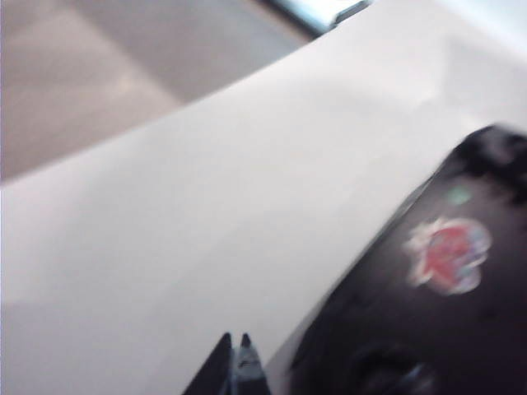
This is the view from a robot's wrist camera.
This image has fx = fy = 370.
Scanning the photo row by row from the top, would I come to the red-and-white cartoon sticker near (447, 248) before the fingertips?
Yes.

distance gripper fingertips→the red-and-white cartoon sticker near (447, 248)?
12.2 centimeters.

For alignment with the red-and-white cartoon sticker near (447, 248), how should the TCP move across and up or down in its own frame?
Right: 9.1 centimeters, down: 2.6 centimeters.

